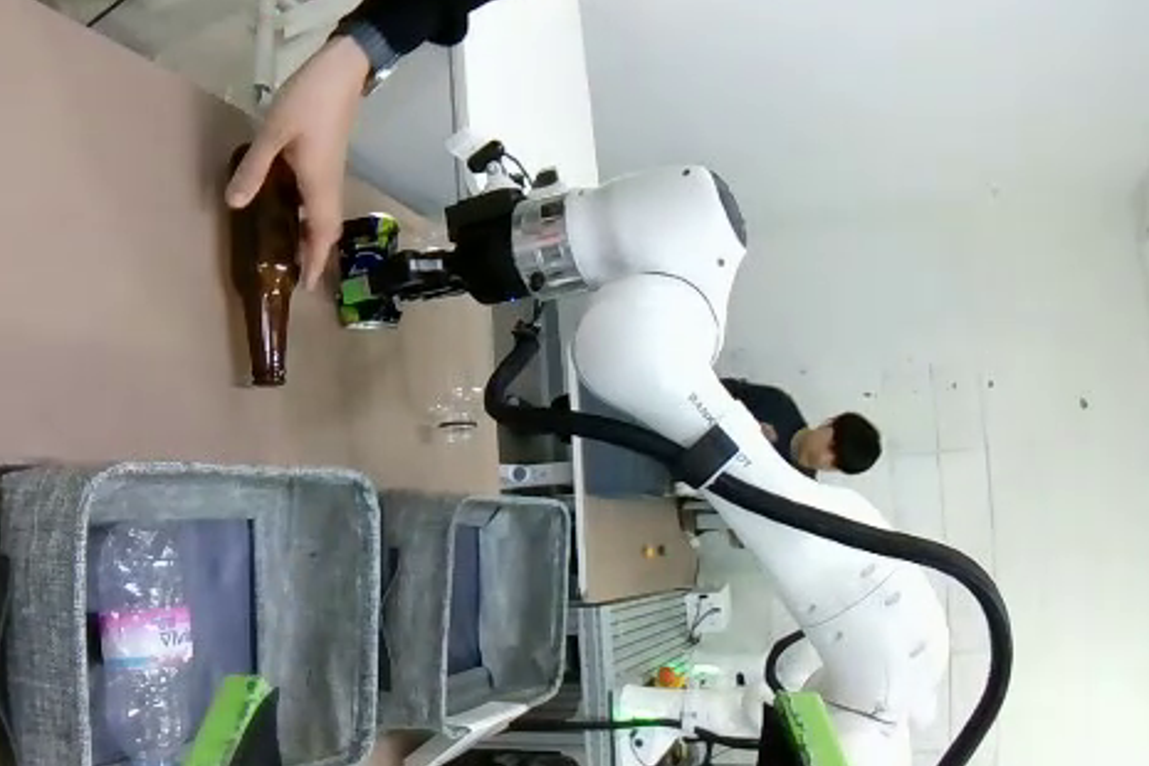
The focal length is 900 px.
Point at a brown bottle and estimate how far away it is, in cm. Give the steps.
Location: (268, 270)
Endpoints: (265, 181), (265, 384)
Size in the image = 384 - 181 = 203 px
Actual size ≈ 16.1 cm
Depth = focal length × actual size / size in the image = 900 × 16.1 / 203 = 71.4 cm
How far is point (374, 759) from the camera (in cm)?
81.4
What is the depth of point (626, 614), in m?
2.19
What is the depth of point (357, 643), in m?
0.66
